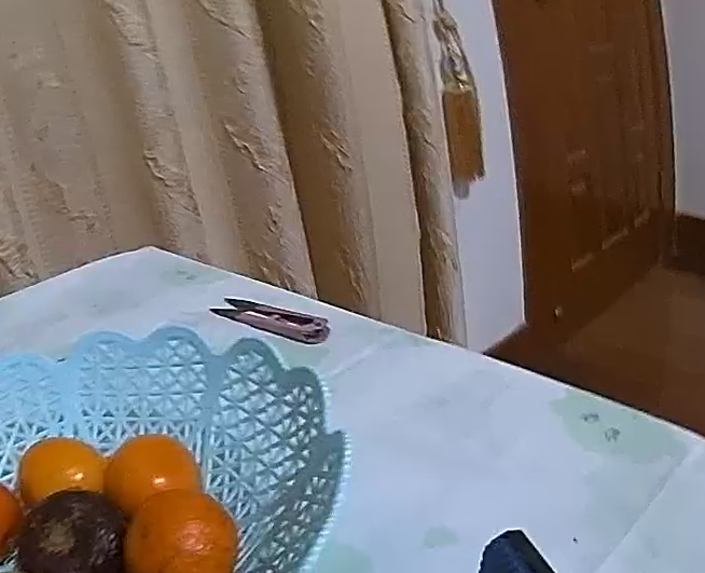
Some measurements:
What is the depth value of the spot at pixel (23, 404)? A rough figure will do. ~272 mm
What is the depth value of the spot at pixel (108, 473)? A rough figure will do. ~229 mm
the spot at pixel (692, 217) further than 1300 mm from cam yes
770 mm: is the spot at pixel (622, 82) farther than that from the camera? yes
